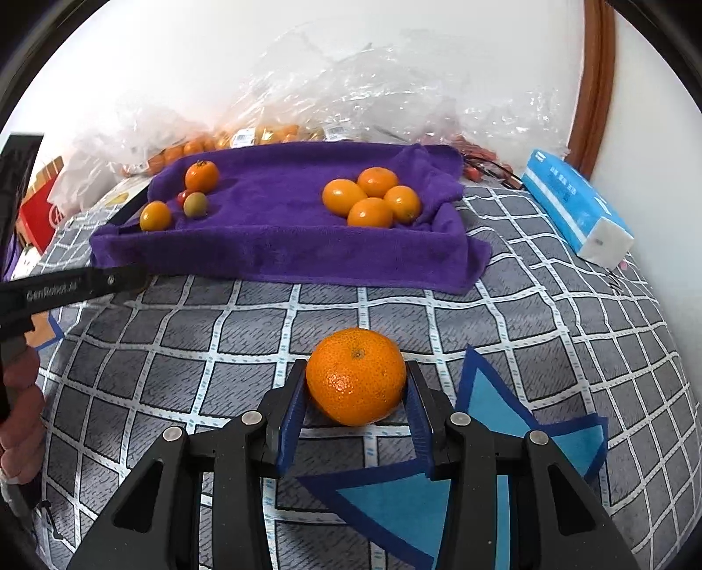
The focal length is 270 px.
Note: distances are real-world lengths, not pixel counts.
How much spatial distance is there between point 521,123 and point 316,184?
0.36m

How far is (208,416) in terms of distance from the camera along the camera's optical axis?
107 millimetres

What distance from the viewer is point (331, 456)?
98 mm

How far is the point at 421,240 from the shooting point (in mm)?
154

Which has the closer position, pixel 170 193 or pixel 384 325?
pixel 384 325

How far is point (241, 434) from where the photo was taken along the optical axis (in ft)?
0.22

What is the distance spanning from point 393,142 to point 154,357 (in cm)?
37.7

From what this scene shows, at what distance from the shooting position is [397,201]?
0.20m

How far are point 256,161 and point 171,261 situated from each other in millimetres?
199

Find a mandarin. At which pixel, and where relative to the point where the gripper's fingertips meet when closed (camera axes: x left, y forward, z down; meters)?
[355,377], offset (0.002, -0.033, -0.008)

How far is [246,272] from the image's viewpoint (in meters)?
0.17

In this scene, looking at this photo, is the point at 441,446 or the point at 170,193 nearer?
the point at 441,446

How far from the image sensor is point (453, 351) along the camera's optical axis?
0.14 meters

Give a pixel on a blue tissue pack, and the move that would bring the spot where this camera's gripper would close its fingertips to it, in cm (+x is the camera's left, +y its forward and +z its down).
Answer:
(574, 201), offset (-22.3, 6.7, -13.6)

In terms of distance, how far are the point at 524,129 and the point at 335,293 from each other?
42.5cm

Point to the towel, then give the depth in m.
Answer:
(281, 246), 0.158 m

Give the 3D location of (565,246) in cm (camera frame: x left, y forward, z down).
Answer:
(-20.5, 20.4, -5.2)

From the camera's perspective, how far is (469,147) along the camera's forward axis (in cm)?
32.7

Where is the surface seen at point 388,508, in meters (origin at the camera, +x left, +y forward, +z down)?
(-0.013, 0.082, 0.082)

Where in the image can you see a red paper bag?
(40,215)

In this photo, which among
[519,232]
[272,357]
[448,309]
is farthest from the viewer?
[519,232]
